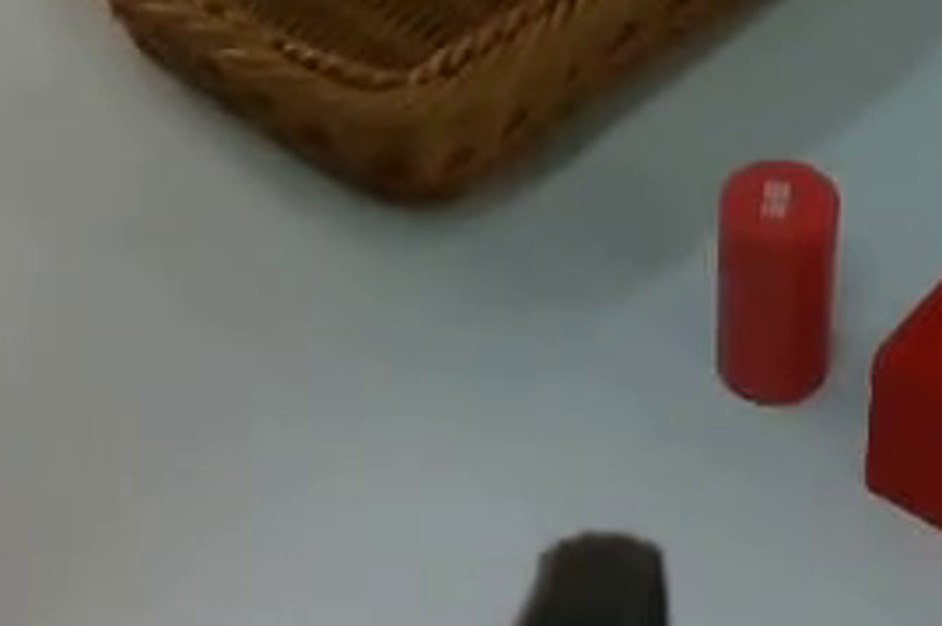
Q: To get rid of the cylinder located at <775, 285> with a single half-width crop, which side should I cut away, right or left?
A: Right.
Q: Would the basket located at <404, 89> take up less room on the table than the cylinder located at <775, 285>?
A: No.
